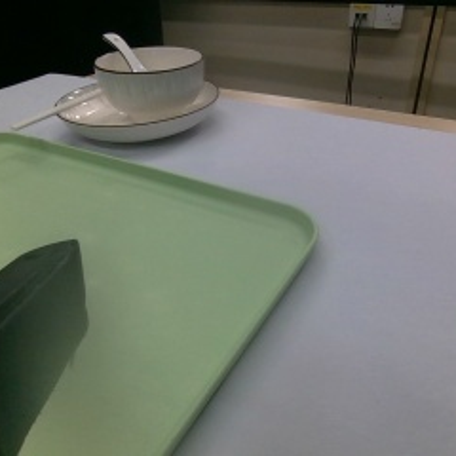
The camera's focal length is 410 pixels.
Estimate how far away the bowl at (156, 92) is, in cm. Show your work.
Real size ~ 10.2 cm
Edge pixels: (100, 86), (202, 77)
Size in the image = sqrt((202 - 100)**2 + (86 - 77)**2) = 102 px
Depth = focal length * real size / size in the image = 410 * 10.2 / 102 = 41.0 cm
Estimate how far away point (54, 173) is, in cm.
36.8
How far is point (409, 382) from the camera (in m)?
0.19
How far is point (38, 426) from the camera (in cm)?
17.7
